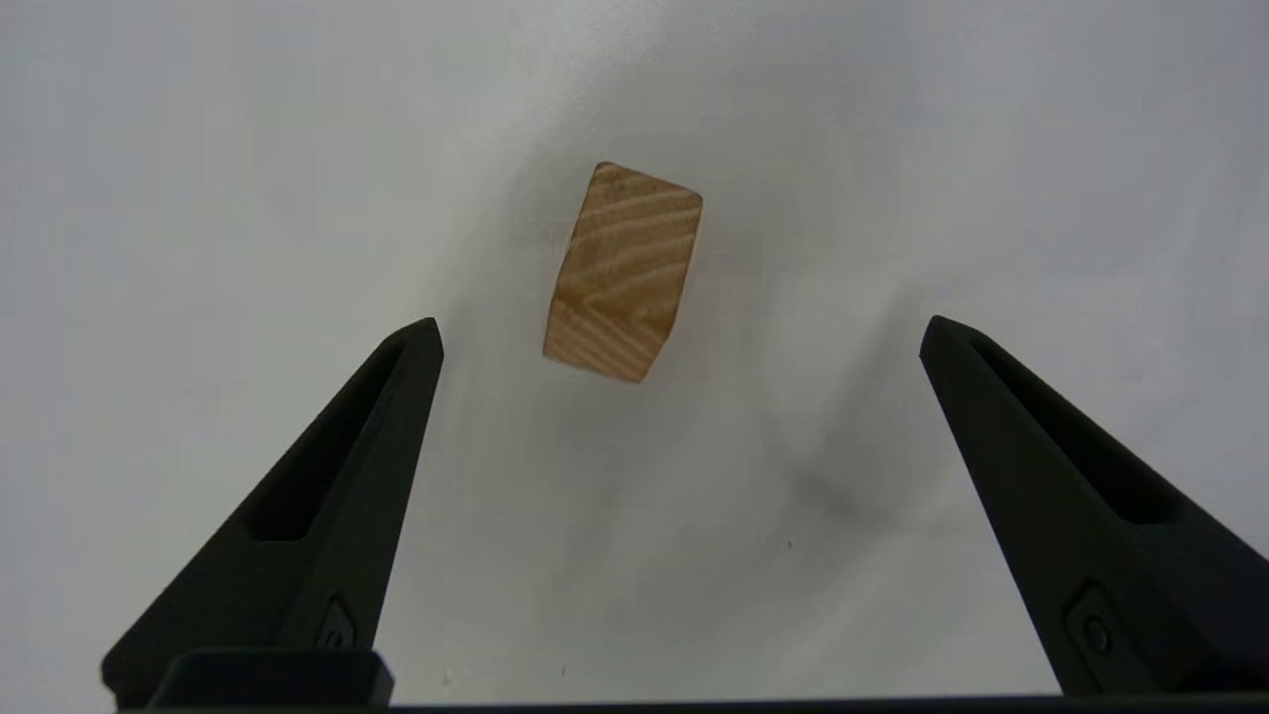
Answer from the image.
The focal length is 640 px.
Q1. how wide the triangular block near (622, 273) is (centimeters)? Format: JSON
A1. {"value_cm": 2.5}

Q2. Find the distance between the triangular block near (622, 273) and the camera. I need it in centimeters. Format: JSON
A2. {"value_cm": 13.2}

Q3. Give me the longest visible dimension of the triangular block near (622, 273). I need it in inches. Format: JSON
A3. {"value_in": 1.9}

